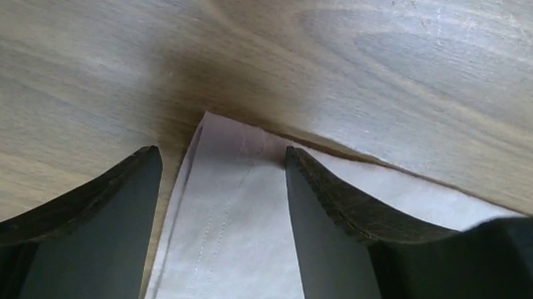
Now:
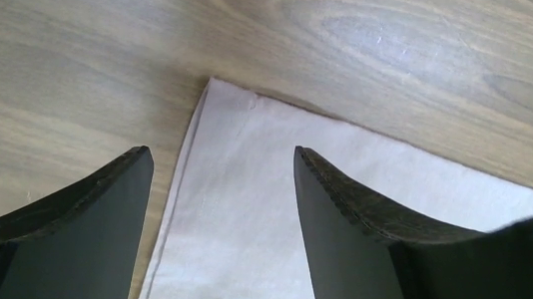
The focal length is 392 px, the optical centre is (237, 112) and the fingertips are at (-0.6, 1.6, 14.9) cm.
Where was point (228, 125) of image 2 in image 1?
[230, 168]
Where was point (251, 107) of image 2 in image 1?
[258, 146]
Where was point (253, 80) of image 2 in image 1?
[261, 114]
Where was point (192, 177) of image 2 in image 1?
[185, 227]
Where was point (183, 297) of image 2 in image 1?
out of view
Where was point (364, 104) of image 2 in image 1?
[407, 143]
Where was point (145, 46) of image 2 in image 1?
[121, 71]
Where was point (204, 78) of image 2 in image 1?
[197, 111]
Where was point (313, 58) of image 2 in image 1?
[342, 86]
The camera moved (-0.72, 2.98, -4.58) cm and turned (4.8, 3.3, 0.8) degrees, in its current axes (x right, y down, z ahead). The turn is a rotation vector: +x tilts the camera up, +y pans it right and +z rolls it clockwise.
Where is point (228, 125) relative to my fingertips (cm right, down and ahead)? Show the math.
Match in image 1: (230, 168)
Lens distortion: small
Without the rotation = (230, 168) rotated by (-4.8, -3.3, -0.8) degrees = (208, 202)
Disparity in y = 202 − 125 = 77 px
Pixels from centre = 202 − 112 = 90 px
Depth = (focal length × move down − pixels from centre × move ahead) / disparity = (392 × 2.98 − 90 × (-4.58)) / 77 = (1168.16 − (-412.2)) / 77 = 1580.36 / 77 = 20.5 cm
Right of the camera = (x − centre x) × depth / focal length = (228 − 237) × 20.5 / 392 = -0.5 cm
Down from the camera = (y − centre y) × depth / focal length = (125 − 112) × 20.5 / 392 = 0.7 cm
From the fingertips = (right, down, depth) − fingertips = (-0.5, 0.7, 20.5) − (-0.6, 1.6, 14.9) = (0.1, -0.9, 5.6) cm
Would closing now pinch that exact spot? no
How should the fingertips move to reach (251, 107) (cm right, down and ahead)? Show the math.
Match in image 1: (258, 146)
Lens distortion: small
Without the rotation = (258, 146) rotated by (-4.8, -3.3, -0.8) degrees = (236, 179)
Disparity in y = 179 − 107 = 72 px
Pixels from centre = 179 − 112 = 67 px
Depth = (focal length × move down − pixels from centre × move ahead) / disparity = (392 × 2.98 − 67 × (-4.58)) / 72 = (1168.16 − (-306.86)) / 72 = 1475.02 / 72 = 20.5 cm
Right of the camera = (x − centre x) × depth / focal length = (251 − 237) × 20.5 / 392 = 0.7 cm
Down from the camera = (y − centre y) × depth / focal length = (107 − 112) × 20.5 / 392 = -0.3 cm
From the fingertips = (right, down, depth) − fingertips = (0.7, -0.3, 20.5) − (-0.6, 1.6, 14.9) = (1.3, -1.9, 5.6) cm
Would closing now pinch that exact spot? no
